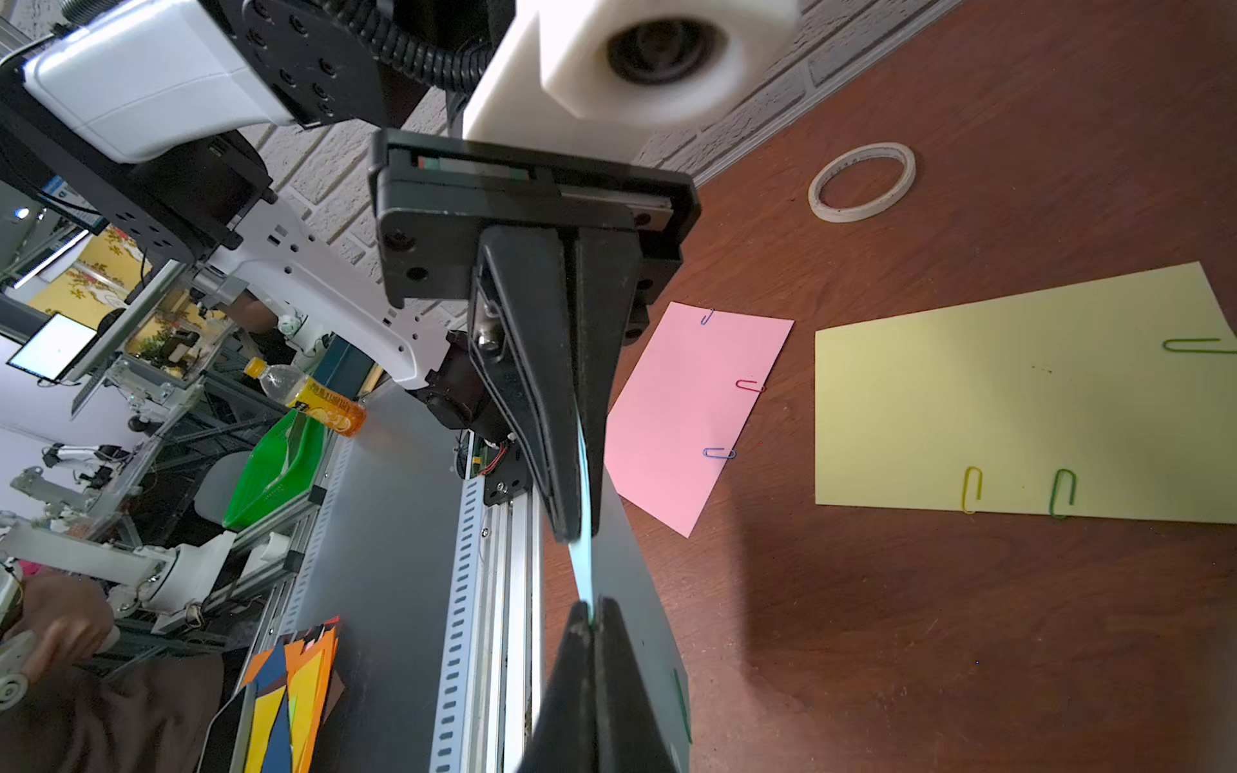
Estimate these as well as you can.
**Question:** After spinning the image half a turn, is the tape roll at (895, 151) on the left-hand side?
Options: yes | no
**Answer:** yes

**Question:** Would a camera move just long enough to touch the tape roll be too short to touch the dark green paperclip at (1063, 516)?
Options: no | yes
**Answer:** no

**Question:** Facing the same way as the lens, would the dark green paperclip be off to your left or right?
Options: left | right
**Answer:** right

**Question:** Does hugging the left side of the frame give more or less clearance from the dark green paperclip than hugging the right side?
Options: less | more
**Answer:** more

